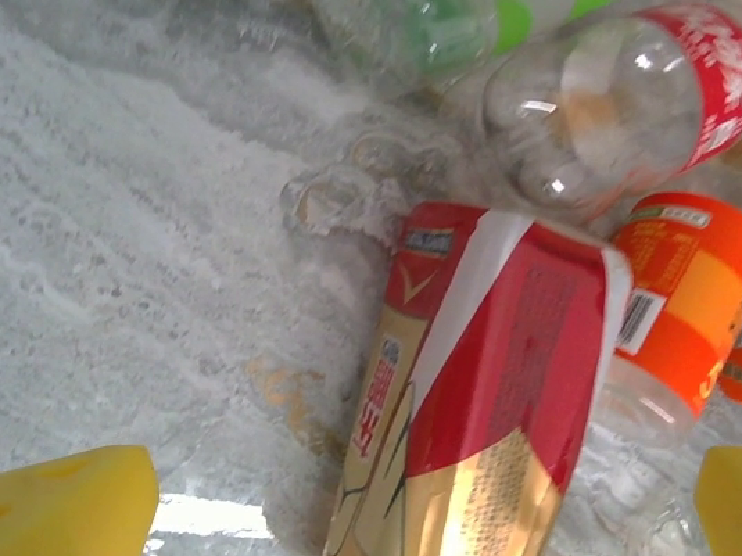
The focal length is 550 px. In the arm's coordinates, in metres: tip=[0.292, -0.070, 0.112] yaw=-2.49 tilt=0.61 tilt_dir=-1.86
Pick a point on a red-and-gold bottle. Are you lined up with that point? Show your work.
Red-and-gold bottle: pixel (480, 411)
Spot straight below the gripper: (277, 352)
Offset right in the picture ≈ 0.038 m
Offset up in the picture ≈ -0.008 m
Picture right, in the arm's axes = (cos(yaw), sin(yaw)) = (cos(-2.49), sin(-2.49)) = (-0.795, -0.606)
Picture up, in the arm's axes = (-sin(yaw), cos(yaw)) = (0.606, -0.795)
Move = offset right * picture right + offset up * picture up = 0.038 * (-0.795, -0.606) + (-0.008) * (0.606, -0.795) = (-0.035, -0.017) m
New position = tip + move = (0.292, -0.070) + (-0.035, -0.017) = (0.257, -0.087) m
Distance to move = sqrt((-0.035)^2 + (-0.017)^2) = 0.039 m
Lined up (within 0.02 m)? 0.039 >= 0.02, so no
